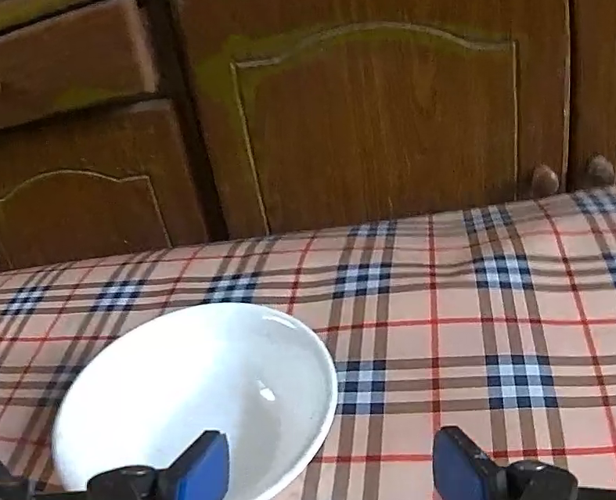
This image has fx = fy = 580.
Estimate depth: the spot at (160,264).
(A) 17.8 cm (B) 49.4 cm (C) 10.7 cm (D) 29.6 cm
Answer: (B)
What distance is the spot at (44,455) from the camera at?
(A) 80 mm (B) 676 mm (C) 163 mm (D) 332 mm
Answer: (D)
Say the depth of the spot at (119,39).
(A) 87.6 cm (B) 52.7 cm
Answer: (B)
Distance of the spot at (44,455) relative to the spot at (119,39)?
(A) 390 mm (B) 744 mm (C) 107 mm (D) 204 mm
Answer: (A)
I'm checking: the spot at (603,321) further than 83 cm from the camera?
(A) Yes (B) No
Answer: (B)
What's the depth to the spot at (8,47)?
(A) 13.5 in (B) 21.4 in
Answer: (B)
